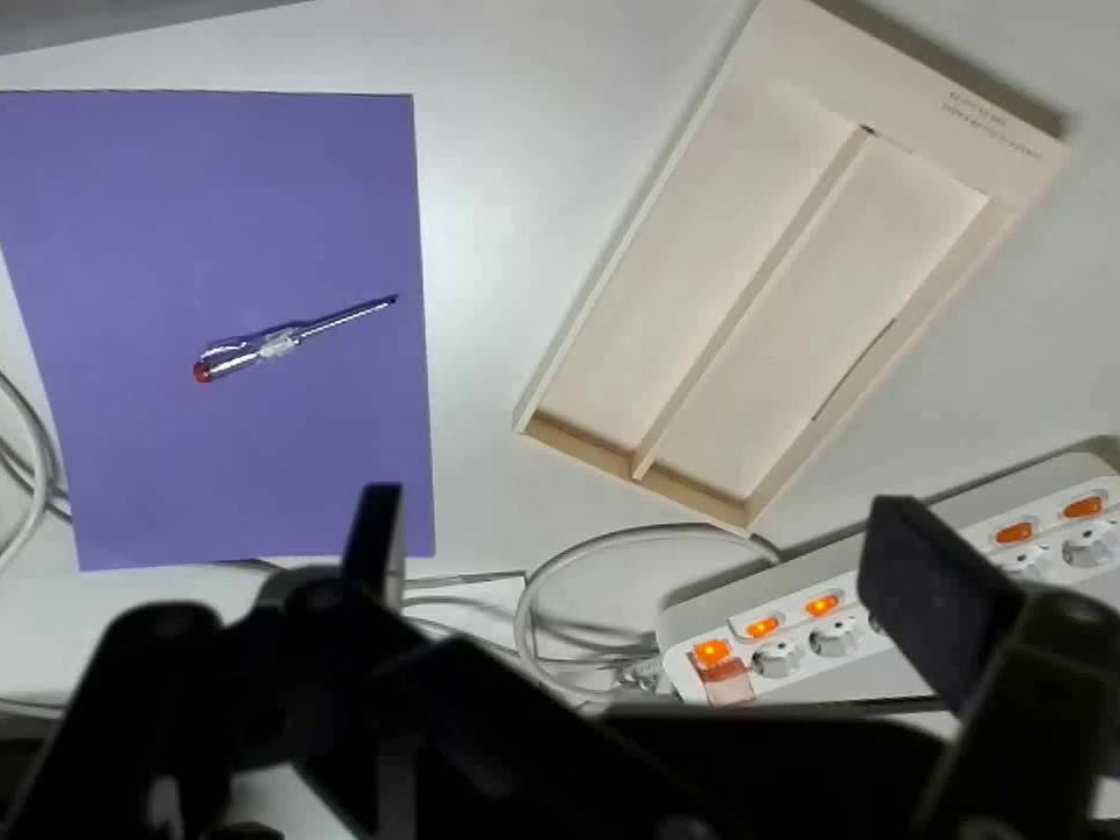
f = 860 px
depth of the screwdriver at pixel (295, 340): 54.6 cm.
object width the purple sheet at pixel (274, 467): 25.7 cm.
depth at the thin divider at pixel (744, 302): 51.1 cm.
